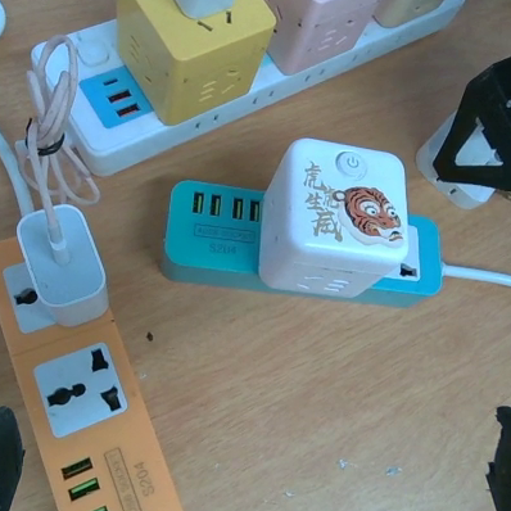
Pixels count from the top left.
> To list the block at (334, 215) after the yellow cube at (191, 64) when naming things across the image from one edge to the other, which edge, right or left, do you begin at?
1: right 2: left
2: left
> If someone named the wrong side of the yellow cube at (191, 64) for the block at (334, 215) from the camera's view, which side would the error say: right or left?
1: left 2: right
1: left
